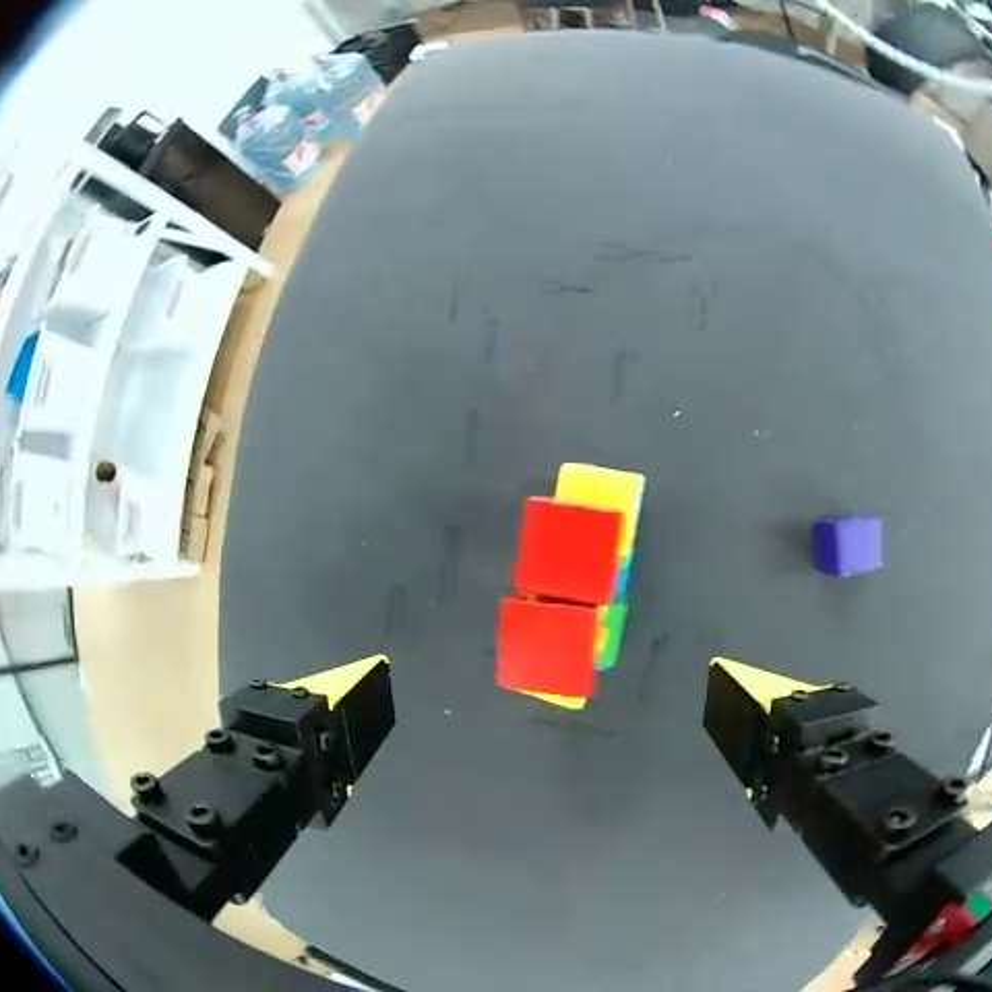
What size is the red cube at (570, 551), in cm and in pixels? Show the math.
Actual span ~ 3.0 cm
Edge pixels: (520, 543), (618, 560)
Span in pixels = sqrt((618 - 520)**2 + (560 - 543)**2) = 99 px
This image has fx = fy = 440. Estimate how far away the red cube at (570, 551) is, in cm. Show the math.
Depth = focal length * actual span / span in pixels = 440 * 3.0 / 99 = 13.3 cm
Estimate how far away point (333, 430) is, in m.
0.279
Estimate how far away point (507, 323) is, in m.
0.261
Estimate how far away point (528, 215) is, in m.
0.263
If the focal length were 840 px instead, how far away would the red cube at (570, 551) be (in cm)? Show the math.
Depth = focal length * actual span / span in pixels = 840 * 3.0 / 99 = 25.5 cm
